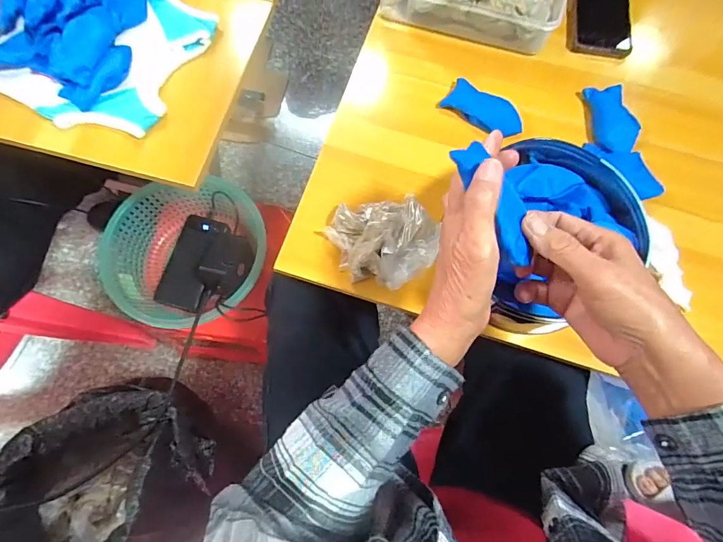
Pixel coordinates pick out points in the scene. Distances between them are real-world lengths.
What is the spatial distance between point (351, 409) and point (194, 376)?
73.4cm

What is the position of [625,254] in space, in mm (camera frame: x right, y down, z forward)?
(181, -11, 275)

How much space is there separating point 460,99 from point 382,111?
0.10 m

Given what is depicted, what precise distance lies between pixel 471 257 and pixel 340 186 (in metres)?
0.25

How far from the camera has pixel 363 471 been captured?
288mm

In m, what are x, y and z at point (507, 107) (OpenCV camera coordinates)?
(0.182, -0.204, 0.498)

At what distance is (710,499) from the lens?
0.27 meters

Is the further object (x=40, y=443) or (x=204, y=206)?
(x=204, y=206)

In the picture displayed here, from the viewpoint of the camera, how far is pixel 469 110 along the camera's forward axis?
50.1 cm

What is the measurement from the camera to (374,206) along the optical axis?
0.45 metres

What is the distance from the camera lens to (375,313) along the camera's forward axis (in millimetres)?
551

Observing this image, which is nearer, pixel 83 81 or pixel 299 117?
pixel 83 81

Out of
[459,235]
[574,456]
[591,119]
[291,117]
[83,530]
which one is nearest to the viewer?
[459,235]

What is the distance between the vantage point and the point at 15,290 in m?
0.58

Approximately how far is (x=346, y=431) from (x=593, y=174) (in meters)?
0.37

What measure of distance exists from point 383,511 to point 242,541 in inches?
6.19

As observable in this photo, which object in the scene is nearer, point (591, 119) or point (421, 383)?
point (421, 383)

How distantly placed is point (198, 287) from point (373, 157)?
1.183ft

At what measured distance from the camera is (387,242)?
0.42 meters

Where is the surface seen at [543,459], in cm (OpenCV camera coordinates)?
(20.1, 20.8, 44.3)

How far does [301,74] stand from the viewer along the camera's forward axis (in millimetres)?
1145

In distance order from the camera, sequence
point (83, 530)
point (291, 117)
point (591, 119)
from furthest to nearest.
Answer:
1. point (291, 117)
2. point (83, 530)
3. point (591, 119)

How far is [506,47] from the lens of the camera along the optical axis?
534 millimetres
